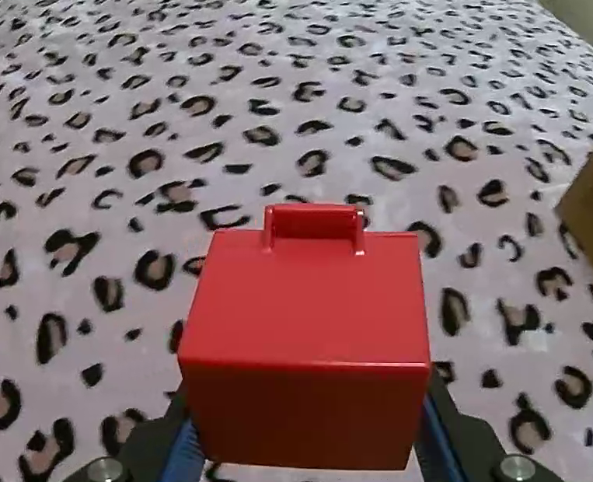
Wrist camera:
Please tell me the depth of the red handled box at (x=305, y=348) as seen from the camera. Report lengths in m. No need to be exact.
0.09 meters, roughly.
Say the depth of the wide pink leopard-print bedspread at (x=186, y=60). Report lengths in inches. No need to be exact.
It's 21 inches away.
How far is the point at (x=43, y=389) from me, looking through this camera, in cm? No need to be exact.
Maybe 28 centimeters.
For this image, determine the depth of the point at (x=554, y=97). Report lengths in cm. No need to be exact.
55 centimeters or so.
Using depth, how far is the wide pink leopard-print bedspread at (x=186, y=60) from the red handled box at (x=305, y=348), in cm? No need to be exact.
Just about 53 centimeters.
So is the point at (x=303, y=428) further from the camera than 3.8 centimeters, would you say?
yes
